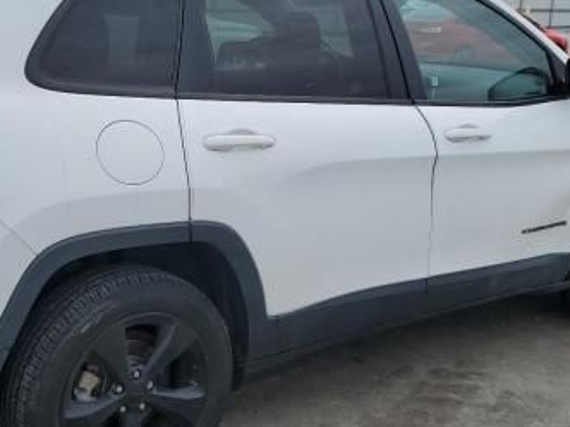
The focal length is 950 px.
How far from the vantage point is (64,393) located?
107 inches

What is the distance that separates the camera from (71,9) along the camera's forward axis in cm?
273

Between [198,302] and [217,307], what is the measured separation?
9.5 inches

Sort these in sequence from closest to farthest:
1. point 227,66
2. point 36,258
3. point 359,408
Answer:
point 36,258 → point 227,66 → point 359,408

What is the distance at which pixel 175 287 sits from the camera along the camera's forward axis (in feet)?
9.58

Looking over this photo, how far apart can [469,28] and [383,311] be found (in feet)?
4.15

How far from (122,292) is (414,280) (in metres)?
1.34

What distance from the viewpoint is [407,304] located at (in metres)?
3.73

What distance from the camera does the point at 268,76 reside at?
3.19m

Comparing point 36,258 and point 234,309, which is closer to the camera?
point 36,258

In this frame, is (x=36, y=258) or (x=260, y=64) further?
(x=260, y=64)

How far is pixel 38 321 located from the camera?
2.69m

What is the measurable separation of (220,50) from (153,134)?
0.44m

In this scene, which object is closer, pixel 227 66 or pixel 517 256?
pixel 227 66

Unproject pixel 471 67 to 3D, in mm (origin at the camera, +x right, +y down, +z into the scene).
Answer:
(751, -592, 4008)

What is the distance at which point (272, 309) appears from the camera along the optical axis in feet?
10.6

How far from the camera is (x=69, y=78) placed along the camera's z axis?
8.83ft

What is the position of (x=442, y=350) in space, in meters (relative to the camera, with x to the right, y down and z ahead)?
(0.71, 0.63, 4.43)

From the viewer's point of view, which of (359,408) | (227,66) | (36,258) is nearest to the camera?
(36,258)

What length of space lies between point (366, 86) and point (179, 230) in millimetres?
999

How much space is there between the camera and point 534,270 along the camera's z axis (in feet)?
14.0

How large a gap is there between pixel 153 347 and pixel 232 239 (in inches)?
16.7

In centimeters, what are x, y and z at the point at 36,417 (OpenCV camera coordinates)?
(-71, 59, 267)
